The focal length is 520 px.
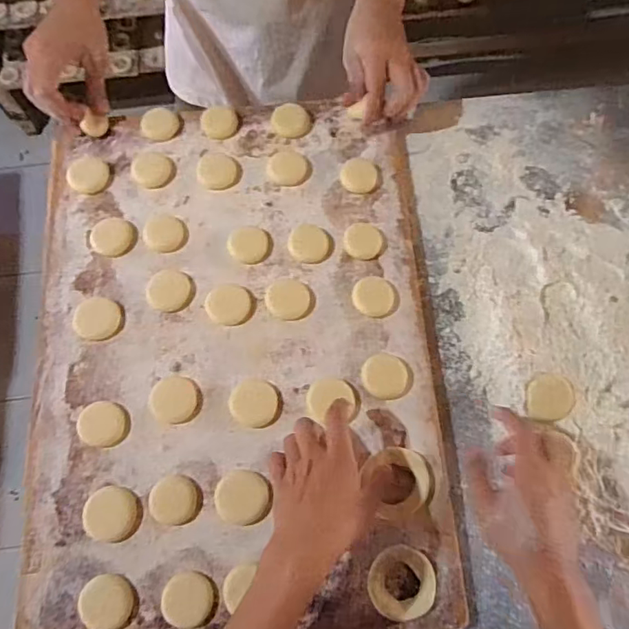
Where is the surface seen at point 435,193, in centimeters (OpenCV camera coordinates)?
(15.2, -15.1, 64.8)

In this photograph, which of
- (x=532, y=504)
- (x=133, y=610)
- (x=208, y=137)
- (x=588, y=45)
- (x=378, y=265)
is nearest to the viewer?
(x=532, y=504)

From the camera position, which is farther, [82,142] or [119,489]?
[82,142]

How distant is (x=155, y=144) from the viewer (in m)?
0.66

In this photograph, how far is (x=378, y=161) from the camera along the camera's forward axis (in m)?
0.64

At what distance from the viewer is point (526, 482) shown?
0.42 metres

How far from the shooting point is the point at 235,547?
1.655 ft

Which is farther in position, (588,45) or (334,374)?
(588,45)

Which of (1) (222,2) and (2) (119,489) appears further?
(1) (222,2)

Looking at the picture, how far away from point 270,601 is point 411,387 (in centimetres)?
25.4

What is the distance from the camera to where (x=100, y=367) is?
1.854ft

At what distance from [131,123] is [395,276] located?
389mm

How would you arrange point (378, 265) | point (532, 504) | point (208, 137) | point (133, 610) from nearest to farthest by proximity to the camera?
point (532, 504) < point (133, 610) < point (378, 265) < point (208, 137)

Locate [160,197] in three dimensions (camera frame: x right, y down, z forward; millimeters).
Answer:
(-184, -140, 629)

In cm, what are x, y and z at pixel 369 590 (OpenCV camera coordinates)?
(5.2, 25.9, 48.0)

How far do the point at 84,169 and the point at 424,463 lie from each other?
1.730 feet

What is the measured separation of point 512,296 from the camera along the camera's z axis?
1.923 ft

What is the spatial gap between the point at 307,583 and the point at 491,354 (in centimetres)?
30.9

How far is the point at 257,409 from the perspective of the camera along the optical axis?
1.791 ft

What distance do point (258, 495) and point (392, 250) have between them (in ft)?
1.01

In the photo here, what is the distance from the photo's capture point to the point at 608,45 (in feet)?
6.09

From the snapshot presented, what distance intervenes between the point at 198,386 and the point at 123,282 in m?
0.15

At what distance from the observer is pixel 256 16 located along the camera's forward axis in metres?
0.72
